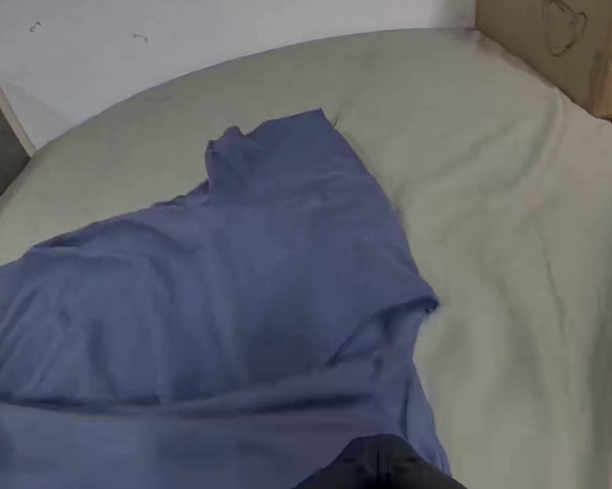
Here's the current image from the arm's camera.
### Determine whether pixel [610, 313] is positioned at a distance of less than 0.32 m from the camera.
Yep.

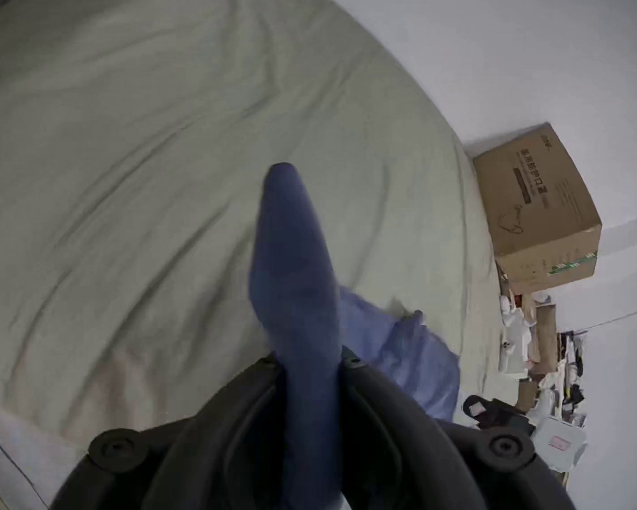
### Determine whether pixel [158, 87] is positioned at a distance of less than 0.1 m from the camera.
Nope.

